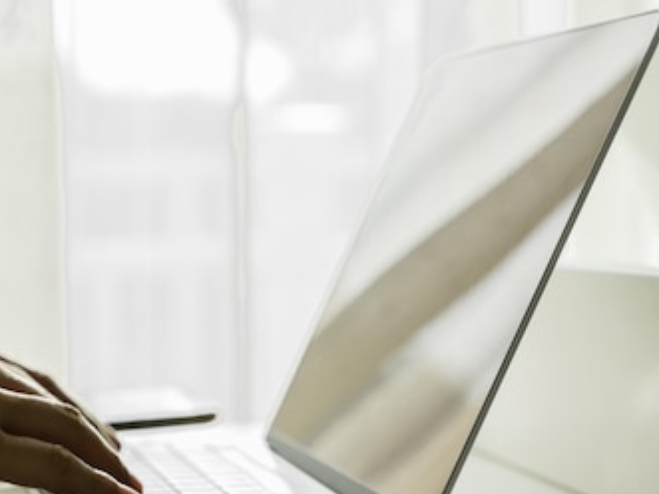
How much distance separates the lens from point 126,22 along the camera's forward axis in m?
1.81

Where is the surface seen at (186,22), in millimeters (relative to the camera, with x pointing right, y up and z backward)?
(-177, 277, -1831)

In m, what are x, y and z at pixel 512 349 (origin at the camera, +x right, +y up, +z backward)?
(0.08, -0.05, -0.68)

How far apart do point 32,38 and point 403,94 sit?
0.48 metres

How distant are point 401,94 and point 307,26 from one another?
0.50ft

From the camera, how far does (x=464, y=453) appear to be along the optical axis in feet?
2.22

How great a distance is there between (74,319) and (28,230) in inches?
5.1

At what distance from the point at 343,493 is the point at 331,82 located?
3.81 ft

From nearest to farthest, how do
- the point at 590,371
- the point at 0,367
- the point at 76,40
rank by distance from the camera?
the point at 0,367 → the point at 590,371 → the point at 76,40

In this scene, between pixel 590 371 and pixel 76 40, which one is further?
pixel 76 40

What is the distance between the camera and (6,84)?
1756 millimetres

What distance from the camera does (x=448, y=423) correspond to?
0.72 m

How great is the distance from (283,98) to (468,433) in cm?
123

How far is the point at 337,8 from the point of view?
1896 mm

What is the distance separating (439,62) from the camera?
107cm

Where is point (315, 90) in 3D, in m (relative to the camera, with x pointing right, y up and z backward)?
(-0.02, 0.20, -1.90)

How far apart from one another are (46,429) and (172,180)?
3.84 ft

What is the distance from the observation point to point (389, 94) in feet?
6.30

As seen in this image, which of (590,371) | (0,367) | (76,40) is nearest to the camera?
(0,367)

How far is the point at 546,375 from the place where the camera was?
95cm

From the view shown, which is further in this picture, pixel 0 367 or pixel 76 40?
pixel 76 40

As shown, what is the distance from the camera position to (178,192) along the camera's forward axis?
1.85 metres

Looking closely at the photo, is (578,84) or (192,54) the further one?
(192,54)
